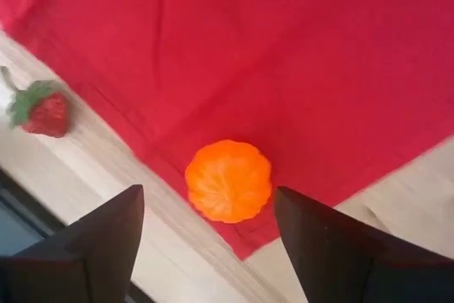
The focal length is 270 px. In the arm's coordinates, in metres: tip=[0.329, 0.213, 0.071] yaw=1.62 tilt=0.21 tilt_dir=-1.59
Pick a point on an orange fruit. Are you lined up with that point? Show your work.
Orange fruit: at (228, 169)
Spot straight below the gripper: (226, 152)
Gap right in the image ≈ 0.002 m
Gap up in the image ≈ -0.008 m
Image right, in the arm's axes = (cos(yaw), sin(yaw)) = (cos(1.62), sin(1.62)) = (-0.049, 0.999)
Image up, in the arm's axes = (-sin(yaw), cos(yaw)) = (-0.999, -0.049)
Move = gap right · image right + gap up · image up = 0.002 · (-0.049, 0.999) + (-0.008) · (-0.999, -0.049) = (0.008, 0.002) m
Target = tip + move = (0.329, 0.213) + (0.008, 0.002) = (0.337, 0.215) m
Distance to move = √(0.008² + 0.002²) = 0.008 m
Lined up (within 0.02 m)? 0.008 < 0.02, so yes
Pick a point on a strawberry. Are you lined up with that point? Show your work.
Strawberry: at (37, 108)
Spot straight below the gripper: (226, 152)
Gap right in the image ≈ -0.118 m
Gap up in the image ≈ 0.022 m
Image right, in the arm's axes = (cos(yaw), sin(yaw)) = (cos(1.62), sin(1.62)) = (-0.049, 0.999)
Image up, in the arm's axes = (-sin(yaw), cos(yaw)) = (-0.999, -0.049)
Move = gap right · image right + gap up · image up = -0.118 · (-0.049, 0.999) + 0.022 · (-0.999, -0.049) = (-0.016, -0.119) m
Target = tip + move = (0.329, 0.213) + (-0.016, -0.119) = (0.313, 0.094) m
Distance to move = √((-0.016)² + (-0.119)²) = 0.120 m
Lined up (within 0.02 m)? 0.120 ≥ 0.02, so no
